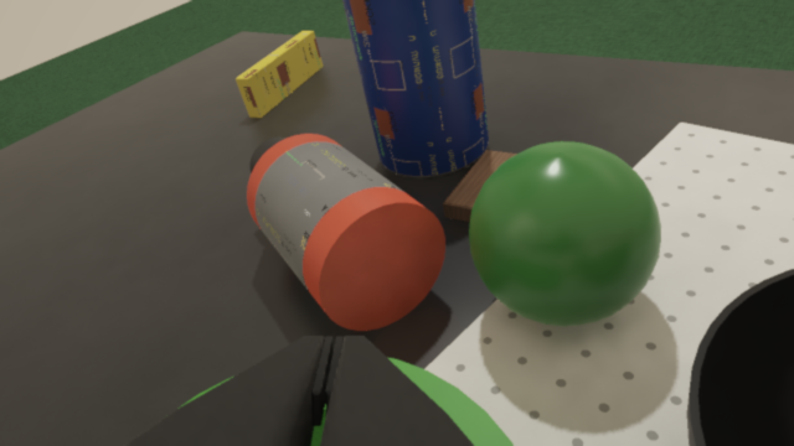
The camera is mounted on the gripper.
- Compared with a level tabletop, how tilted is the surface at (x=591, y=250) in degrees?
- 63°
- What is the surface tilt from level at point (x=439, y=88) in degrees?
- 90°
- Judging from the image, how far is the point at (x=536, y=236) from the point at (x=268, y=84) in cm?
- 31 centimetres
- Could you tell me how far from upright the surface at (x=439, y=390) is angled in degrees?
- 90°
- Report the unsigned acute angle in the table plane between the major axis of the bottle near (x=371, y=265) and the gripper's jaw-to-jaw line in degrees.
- 59°
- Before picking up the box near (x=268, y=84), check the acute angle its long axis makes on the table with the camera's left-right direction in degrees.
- 66°
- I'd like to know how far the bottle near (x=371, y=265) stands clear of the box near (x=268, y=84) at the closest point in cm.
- 13 centimetres
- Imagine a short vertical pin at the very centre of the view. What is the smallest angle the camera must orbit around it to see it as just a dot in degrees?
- 54°
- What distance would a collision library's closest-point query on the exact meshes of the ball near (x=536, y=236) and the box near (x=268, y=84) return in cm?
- 25 centimetres
